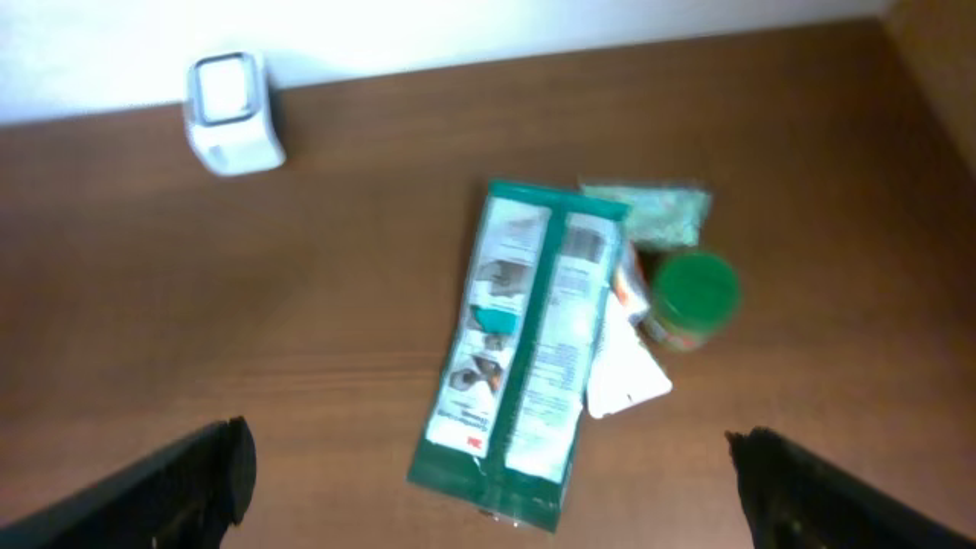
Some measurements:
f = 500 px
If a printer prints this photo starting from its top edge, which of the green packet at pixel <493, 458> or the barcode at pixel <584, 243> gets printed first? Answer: the barcode
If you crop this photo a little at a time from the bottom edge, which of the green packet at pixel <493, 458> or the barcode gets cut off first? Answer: the green packet
